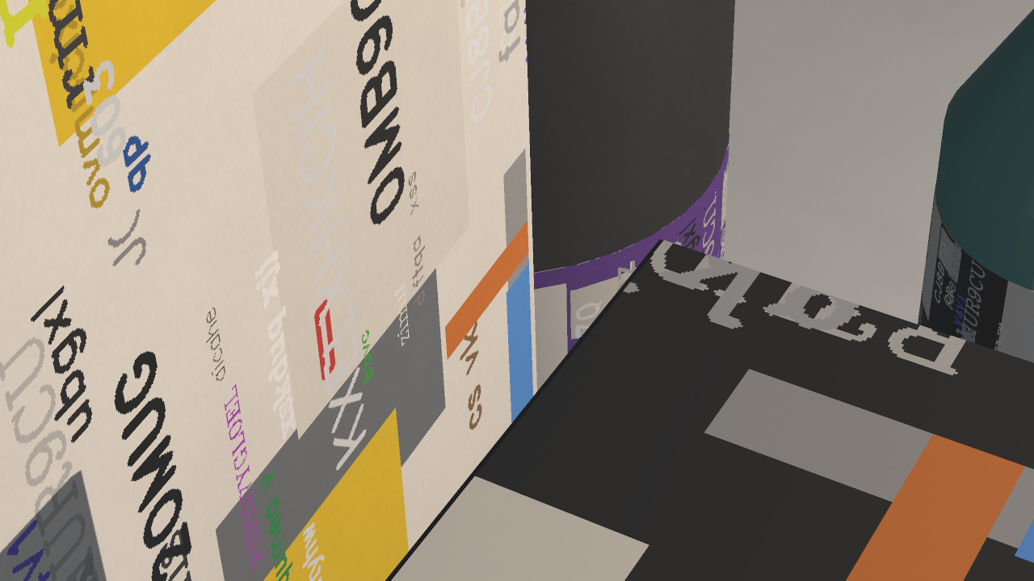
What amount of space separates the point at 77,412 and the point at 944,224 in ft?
0.947

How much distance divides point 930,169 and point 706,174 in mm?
276

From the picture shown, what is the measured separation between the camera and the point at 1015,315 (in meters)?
0.440

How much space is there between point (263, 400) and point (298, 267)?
0.015 metres

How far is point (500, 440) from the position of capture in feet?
0.533

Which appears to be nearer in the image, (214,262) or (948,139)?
(214,262)

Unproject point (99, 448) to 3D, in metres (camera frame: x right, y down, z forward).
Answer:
(-0.039, 0.015, 0.199)

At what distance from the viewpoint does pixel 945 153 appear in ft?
1.457

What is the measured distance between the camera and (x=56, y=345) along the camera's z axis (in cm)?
18.7

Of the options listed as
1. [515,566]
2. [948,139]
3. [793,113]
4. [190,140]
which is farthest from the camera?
[793,113]

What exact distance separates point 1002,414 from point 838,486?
0.015 meters

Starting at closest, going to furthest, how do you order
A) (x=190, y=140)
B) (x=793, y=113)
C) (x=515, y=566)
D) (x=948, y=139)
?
(x=515, y=566) → (x=190, y=140) → (x=948, y=139) → (x=793, y=113)

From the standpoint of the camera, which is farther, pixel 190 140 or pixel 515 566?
pixel 190 140

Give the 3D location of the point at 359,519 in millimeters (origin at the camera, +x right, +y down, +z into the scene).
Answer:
(-19, 28, 259)

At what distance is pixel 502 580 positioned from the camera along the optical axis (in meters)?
0.151

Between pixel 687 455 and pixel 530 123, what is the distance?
18.9 centimetres

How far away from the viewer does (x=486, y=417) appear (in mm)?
289

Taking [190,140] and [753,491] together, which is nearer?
[753,491]

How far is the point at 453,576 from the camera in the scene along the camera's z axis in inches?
5.98

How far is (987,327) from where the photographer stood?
0.447 meters

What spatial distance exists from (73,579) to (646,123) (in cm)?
17.6

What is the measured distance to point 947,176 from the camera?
44.4cm

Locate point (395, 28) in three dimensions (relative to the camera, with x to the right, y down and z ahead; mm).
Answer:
(-13, -28, 230)
